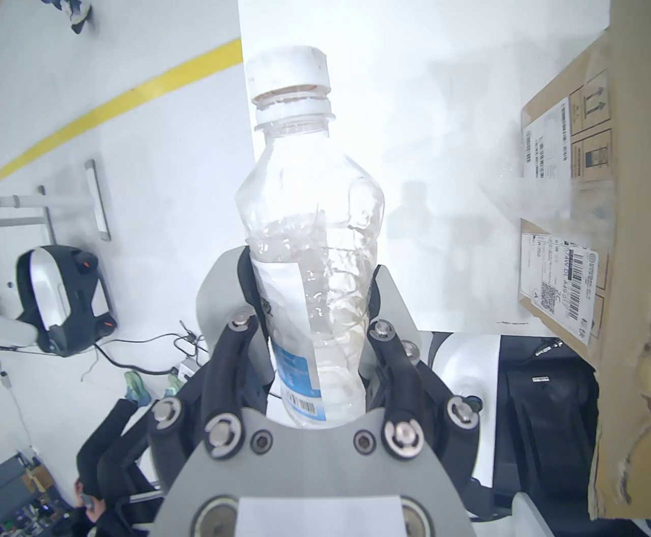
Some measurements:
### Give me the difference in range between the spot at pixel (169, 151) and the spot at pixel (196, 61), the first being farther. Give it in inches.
6.0

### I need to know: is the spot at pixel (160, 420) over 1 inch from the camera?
Yep.

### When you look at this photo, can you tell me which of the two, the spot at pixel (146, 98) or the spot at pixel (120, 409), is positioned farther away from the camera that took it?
spot at pixel (120, 409)

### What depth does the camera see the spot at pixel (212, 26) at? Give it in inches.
37.6

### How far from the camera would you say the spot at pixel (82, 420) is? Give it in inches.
82.0

